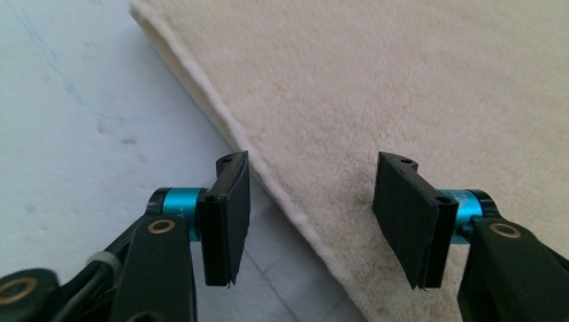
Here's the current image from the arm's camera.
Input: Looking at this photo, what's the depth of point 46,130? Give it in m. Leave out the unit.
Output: 0.122
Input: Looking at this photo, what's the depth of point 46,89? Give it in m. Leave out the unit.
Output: 0.132
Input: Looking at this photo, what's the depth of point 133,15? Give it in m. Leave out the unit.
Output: 0.137
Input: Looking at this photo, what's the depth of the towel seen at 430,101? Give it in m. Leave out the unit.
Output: 0.134
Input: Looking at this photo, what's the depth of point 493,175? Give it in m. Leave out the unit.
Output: 0.112
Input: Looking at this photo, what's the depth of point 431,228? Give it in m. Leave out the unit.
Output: 0.067
